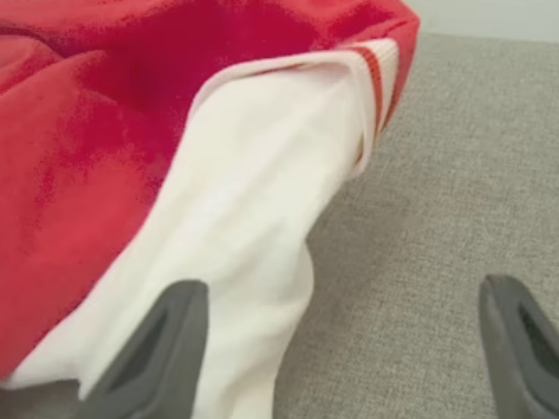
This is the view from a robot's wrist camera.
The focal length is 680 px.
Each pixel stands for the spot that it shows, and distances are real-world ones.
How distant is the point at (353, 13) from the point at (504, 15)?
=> The distance of the point at (504, 15) from the point at (353, 13) is about 14.5 inches.
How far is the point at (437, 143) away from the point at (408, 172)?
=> Straight-line distance, the point at (437, 143) to the point at (408, 172): 0.9 inches.
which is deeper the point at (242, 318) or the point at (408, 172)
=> Out of the point at (242, 318) and the point at (408, 172), the one further from the camera is the point at (408, 172).
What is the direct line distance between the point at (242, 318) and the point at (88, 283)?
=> distance from the point at (242, 318) to the point at (88, 283) is roughly 1.5 inches
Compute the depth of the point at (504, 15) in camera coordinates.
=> The distance between the camera and the point at (504, 15) comes out to 19.5 inches.
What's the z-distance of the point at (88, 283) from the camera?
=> From the viewpoint of this photo, the point at (88, 283) is 6.6 inches away.
